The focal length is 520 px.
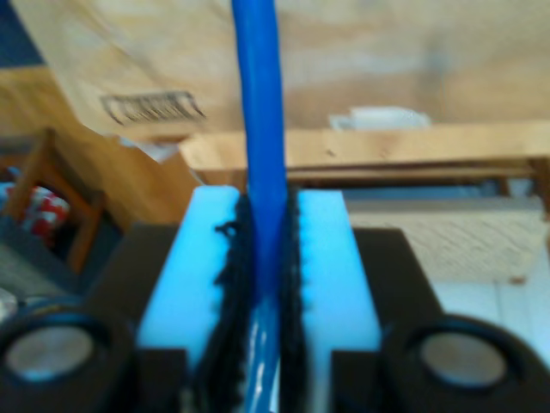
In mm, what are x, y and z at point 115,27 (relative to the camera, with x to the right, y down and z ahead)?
(-118, -126, 376)

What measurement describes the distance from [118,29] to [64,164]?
5.114 ft

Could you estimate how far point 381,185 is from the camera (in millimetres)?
1719

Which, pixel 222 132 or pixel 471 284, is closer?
pixel 222 132

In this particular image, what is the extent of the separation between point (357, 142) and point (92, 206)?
1444 mm

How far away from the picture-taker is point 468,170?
1.43 metres

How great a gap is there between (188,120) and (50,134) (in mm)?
1382

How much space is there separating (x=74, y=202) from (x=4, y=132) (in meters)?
0.31

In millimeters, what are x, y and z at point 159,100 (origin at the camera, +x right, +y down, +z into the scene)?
(-98, -84, 422)

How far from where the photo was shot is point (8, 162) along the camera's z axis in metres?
1.62

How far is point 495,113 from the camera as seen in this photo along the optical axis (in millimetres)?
409

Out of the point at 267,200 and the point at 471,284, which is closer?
the point at 267,200

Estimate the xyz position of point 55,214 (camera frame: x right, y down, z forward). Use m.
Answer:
(-0.721, 0.032, 1.683)

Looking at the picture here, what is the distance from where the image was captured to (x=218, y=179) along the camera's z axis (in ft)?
6.03

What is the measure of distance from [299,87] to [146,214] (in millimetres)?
1684

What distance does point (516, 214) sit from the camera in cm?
130.2

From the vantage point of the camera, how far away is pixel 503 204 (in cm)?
132.3

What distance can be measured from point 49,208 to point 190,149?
1201 mm

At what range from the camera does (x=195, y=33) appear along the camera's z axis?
0.37 m

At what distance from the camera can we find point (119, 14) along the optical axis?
1.206 ft

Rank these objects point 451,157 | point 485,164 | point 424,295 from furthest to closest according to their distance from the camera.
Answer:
point 485,164, point 451,157, point 424,295

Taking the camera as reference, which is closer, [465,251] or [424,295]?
[424,295]

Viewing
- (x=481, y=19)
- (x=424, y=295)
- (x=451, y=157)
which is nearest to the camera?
(x=424, y=295)
